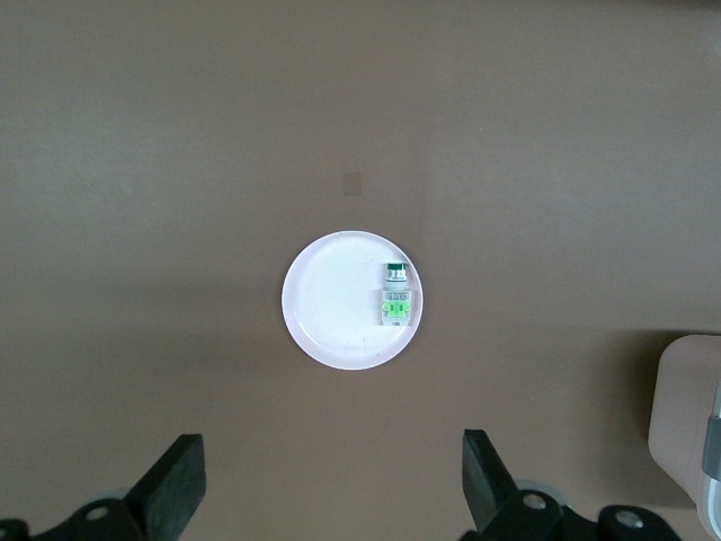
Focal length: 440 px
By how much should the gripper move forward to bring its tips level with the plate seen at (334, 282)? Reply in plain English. Ignoring sideways offset, the plate seen at (334, 282) is ahead of the fingertips along the approach axis by 0.422 m.
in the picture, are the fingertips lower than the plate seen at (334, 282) Yes.
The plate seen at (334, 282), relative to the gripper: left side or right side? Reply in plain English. Relative to my fingers, the plate seen at (334, 282) is on my left.
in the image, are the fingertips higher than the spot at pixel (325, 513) Yes.
